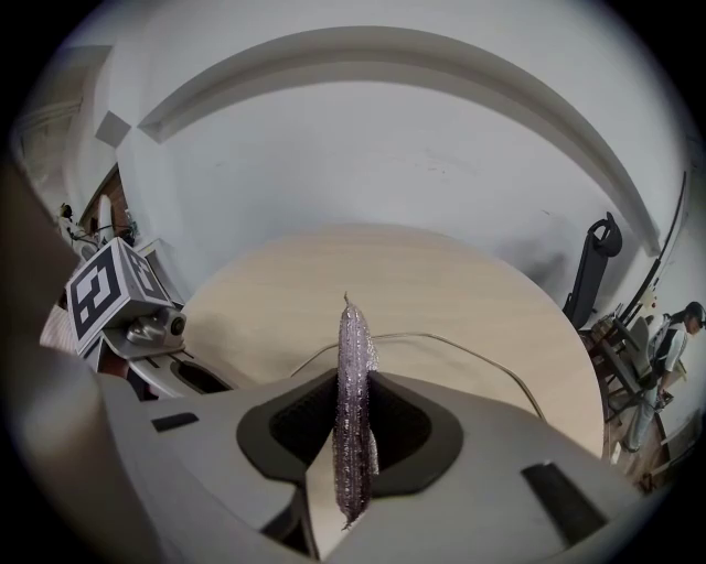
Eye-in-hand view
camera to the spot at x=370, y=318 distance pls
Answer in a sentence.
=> The camera sees the spot at x=370, y=318 at a depth of 281 mm.
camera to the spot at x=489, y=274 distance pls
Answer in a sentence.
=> Looking through the camera, the spot at x=489, y=274 is about 418 mm away.
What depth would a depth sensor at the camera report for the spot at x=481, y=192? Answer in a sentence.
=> The depth of the spot at x=481, y=192 is 570 mm.
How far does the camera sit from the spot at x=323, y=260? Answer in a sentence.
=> The depth of the spot at x=323, y=260 is 424 mm.
